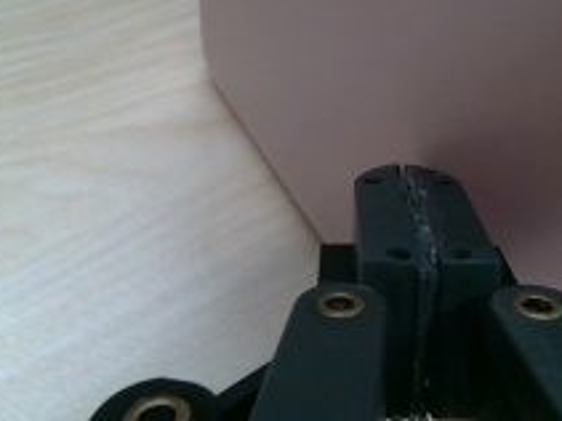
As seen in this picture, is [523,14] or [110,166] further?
[110,166]

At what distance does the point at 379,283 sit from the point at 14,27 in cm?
18.0

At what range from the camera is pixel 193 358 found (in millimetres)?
149

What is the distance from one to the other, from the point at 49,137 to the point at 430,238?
138 mm

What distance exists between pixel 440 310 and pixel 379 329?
1.4 cm

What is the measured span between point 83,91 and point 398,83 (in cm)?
13.1

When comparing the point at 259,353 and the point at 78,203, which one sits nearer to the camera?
the point at 259,353

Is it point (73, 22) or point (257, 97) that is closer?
point (257, 97)

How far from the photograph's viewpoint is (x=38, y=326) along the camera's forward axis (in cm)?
15.1

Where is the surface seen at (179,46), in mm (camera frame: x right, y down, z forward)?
(-35, -59, 209)

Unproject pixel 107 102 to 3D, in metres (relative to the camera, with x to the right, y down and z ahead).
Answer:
(-0.055, -0.035, 0.192)

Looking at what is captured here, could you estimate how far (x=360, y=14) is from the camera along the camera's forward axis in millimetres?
94

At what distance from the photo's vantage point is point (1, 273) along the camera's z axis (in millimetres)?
158

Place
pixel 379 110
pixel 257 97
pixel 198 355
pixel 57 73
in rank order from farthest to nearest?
pixel 57 73
pixel 257 97
pixel 198 355
pixel 379 110

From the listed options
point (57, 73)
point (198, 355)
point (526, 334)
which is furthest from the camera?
point (57, 73)

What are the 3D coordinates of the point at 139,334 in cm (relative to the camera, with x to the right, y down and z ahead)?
(-3.5, 3.1, 15.2)

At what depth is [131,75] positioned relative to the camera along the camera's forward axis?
19.9cm

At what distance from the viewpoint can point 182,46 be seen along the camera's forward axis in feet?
0.686

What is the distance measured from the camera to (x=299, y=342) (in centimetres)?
6.7

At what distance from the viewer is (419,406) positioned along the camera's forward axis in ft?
0.275

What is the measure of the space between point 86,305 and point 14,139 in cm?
6.0

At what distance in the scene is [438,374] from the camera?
3.15 inches
